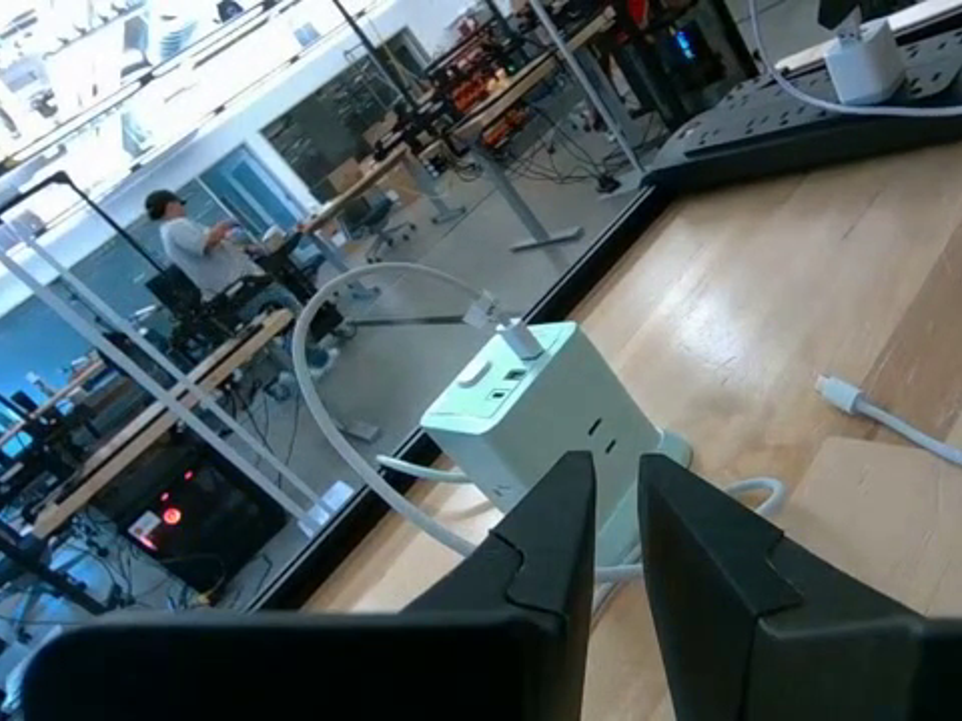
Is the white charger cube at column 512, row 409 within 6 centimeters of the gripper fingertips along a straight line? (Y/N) N
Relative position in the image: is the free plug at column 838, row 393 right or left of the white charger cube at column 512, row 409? right
